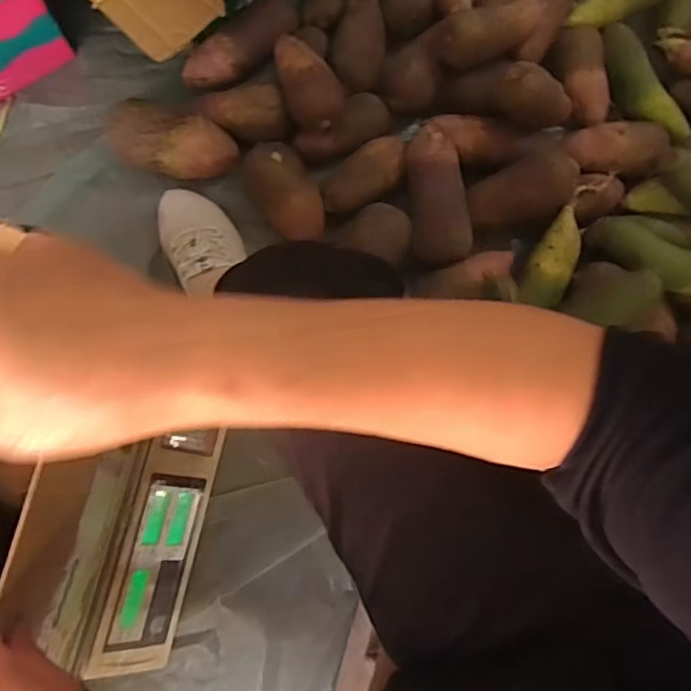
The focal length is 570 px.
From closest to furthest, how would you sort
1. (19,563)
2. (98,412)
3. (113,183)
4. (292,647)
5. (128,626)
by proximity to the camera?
(98,412)
(19,563)
(128,626)
(292,647)
(113,183)

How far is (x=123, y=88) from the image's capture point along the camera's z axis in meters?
0.760

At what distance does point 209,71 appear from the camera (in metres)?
0.728

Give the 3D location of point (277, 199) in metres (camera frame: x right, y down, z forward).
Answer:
(-0.085, -0.182, 0.691)

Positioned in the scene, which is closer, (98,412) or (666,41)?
(98,412)

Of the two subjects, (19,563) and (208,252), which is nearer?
(19,563)

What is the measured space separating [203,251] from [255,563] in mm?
366

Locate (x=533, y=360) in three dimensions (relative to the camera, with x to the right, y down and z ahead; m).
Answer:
(0.072, 0.005, 0.224)

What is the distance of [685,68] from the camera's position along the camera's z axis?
0.779m

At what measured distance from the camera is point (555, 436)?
229 millimetres

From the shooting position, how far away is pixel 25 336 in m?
0.178

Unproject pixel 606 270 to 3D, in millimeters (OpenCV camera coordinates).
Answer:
(320, -95, 711)

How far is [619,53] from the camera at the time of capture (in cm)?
79.4

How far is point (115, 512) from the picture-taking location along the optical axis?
57.6 centimetres

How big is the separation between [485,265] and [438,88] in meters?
0.254

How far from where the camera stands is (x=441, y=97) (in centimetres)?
75.6

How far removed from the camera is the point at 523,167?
689mm

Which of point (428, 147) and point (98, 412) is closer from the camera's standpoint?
point (98, 412)

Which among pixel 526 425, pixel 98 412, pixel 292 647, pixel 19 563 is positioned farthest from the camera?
pixel 292 647

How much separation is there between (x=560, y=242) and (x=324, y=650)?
562mm

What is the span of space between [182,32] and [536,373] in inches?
24.23

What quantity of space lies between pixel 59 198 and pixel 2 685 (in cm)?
62.1

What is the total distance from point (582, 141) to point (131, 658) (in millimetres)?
817
